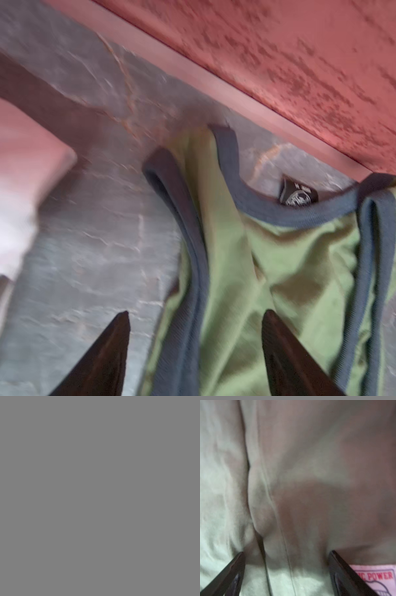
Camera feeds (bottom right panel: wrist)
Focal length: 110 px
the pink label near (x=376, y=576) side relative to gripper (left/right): right
